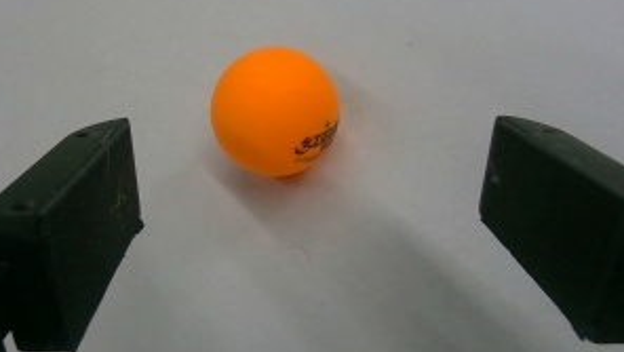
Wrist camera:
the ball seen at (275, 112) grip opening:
3.8cm
